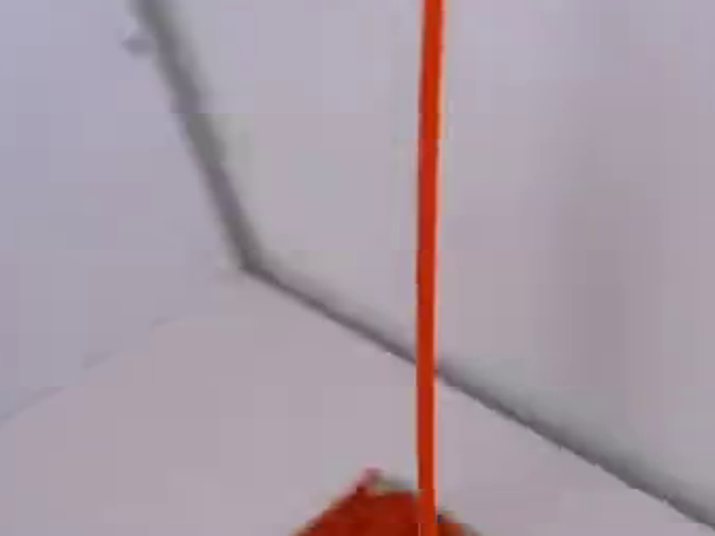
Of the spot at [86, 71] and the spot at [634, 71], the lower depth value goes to the spot at [634, 71].
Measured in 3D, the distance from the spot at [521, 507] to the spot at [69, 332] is fifty-six centimetres.
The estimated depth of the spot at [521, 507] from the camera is sixty-six centimetres.
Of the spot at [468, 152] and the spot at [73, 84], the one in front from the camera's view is the spot at [468, 152].
